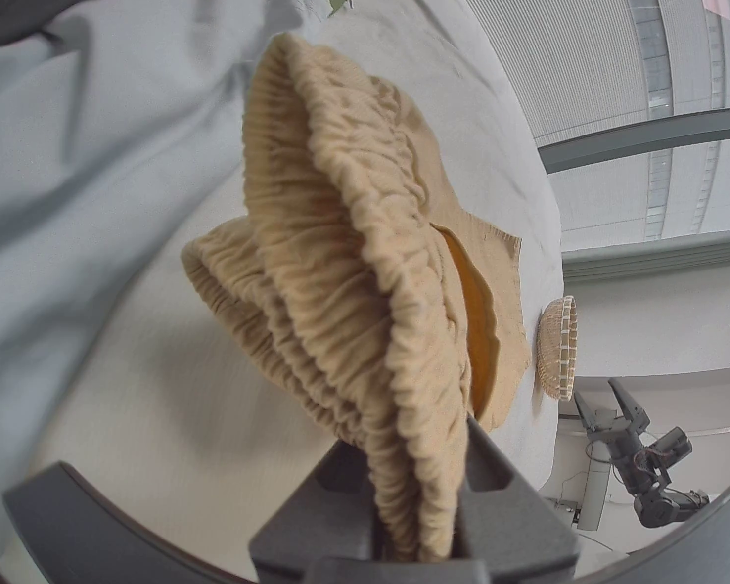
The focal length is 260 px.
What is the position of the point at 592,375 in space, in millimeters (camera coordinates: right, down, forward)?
(1596, 665, 1373)

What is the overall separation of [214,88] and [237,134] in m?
0.026

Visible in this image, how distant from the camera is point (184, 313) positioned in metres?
0.108

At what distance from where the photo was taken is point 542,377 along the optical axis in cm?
48.8

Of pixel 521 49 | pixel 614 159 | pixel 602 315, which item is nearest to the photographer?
pixel 521 49

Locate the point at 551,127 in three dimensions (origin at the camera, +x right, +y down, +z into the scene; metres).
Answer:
(0.927, -0.828, 0.911)

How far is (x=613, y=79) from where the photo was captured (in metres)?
0.542

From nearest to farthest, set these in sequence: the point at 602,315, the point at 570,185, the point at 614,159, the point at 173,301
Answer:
the point at 173,301 → the point at 614,159 → the point at 570,185 → the point at 602,315

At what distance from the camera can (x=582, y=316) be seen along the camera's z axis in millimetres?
1520

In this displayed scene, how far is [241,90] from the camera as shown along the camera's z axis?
0.338ft

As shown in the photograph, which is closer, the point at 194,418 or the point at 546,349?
the point at 194,418

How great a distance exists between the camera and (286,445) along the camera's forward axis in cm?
13.7

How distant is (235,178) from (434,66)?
0.330 metres

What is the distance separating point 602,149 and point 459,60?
3.721 ft

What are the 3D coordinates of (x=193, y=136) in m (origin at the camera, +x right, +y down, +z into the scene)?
(-0.080, -0.066, 0.092)

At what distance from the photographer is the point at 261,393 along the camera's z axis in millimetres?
130

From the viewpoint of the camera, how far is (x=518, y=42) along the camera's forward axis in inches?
24.43

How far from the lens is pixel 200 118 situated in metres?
0.093

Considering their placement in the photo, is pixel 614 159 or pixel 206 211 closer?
pixel 206 211

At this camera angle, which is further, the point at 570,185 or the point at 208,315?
the point at 570,185

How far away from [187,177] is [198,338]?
71 millimetres

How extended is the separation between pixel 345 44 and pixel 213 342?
250 mm

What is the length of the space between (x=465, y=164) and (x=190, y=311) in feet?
1.123
